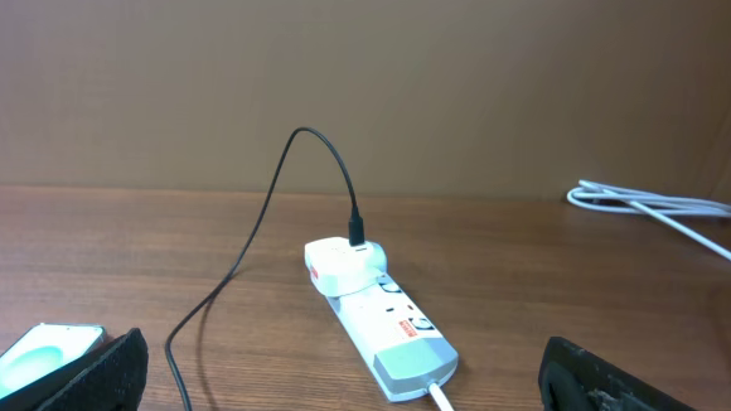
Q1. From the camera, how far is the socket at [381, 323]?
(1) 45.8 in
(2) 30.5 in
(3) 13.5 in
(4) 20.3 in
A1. 3

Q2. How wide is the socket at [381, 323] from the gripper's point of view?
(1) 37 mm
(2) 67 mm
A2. 2

